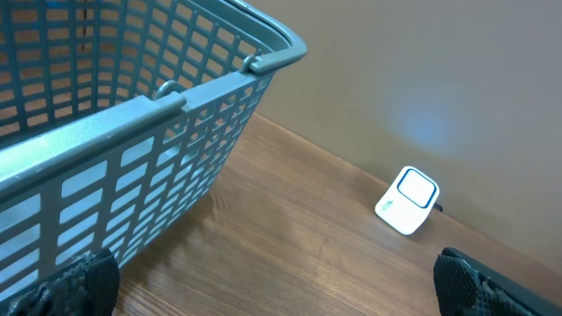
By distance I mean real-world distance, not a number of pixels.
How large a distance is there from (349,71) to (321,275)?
1.359 ft

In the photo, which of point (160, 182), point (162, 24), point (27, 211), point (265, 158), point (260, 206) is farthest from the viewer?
point (265, 158)

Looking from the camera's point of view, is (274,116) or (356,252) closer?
(356,252)

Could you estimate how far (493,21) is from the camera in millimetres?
548

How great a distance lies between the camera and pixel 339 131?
0.739m

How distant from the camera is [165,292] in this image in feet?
1.197

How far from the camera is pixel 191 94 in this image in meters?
0.189

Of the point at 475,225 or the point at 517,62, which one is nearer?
the point at 517,62

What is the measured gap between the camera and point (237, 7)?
400mm

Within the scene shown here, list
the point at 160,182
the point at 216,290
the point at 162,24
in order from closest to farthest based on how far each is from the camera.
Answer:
the point at 160,182, the point at 216,290, the point at 162,24

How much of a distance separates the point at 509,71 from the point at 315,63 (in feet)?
1.202

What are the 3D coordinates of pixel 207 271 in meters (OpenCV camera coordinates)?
(-0.095, 0.146, 0.406)

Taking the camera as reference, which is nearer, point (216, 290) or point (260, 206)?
point (216, 290)

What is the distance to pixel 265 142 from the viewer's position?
687 millimetres

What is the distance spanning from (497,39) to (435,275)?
0.631m

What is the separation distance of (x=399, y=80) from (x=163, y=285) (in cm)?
56.2

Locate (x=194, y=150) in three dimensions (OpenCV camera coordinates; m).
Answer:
(-0.077, -0.007, 0.279)

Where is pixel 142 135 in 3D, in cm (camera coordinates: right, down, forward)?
(-6.9, -1.1, 15.7)

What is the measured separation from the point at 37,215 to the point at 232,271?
1.006ft

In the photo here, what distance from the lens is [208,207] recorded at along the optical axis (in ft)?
1.597

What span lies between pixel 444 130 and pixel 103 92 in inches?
26.01

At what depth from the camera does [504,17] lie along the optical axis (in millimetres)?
541

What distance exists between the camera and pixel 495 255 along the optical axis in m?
0.717
